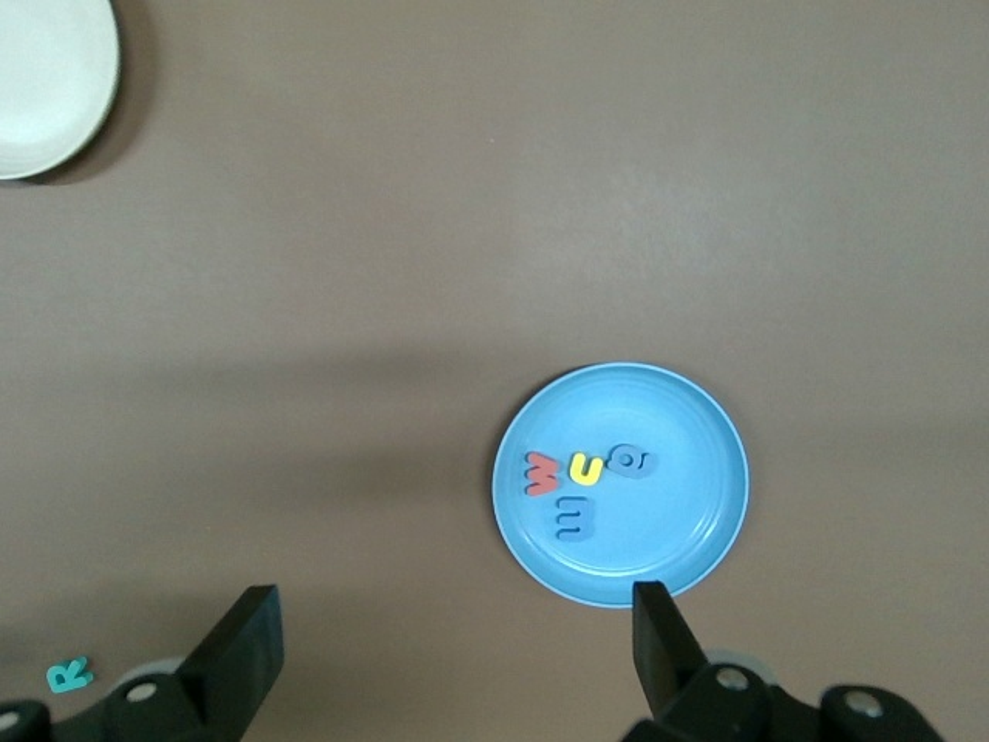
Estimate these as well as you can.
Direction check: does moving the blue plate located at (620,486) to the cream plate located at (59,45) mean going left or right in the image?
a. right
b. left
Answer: b.
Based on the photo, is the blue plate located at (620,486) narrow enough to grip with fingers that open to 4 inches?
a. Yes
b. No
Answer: b.
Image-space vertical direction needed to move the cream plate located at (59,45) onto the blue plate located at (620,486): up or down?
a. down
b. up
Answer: a.
